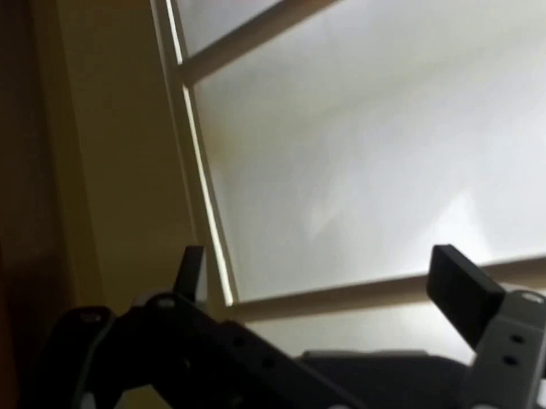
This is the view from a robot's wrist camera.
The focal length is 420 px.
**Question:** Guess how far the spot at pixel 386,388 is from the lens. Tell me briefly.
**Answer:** 87 millimetres from the camera.

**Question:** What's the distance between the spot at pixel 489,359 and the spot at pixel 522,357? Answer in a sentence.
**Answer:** It's about 7 millimetres.

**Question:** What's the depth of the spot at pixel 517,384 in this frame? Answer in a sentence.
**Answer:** The spot at pixel 517,384 sits about 80 millimetres away.

